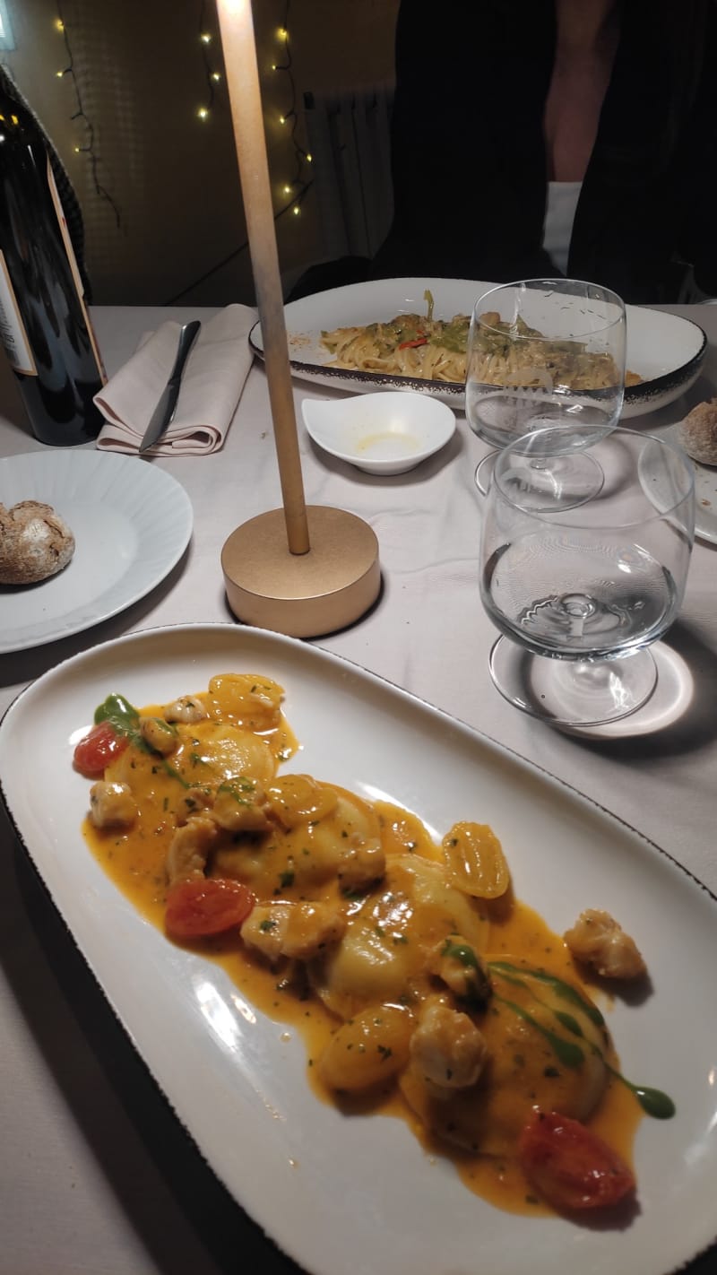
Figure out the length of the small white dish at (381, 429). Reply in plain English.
Looks like 9.3 cm.
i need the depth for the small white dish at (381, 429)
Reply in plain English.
It's roughly 65.9 cm from the lens.
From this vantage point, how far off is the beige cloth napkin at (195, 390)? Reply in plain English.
Approximately 70.2 cm.
